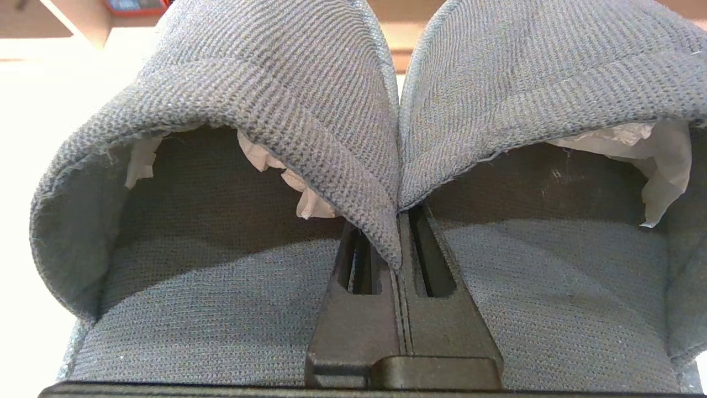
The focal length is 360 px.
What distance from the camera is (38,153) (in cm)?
76.3

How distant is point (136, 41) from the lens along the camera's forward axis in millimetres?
774

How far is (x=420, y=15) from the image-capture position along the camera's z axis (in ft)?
2.513

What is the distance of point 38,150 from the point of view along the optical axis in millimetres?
765

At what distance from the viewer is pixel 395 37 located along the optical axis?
0.731m

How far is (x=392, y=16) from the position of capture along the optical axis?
77.1cm

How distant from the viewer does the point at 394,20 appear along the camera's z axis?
764 millimetres
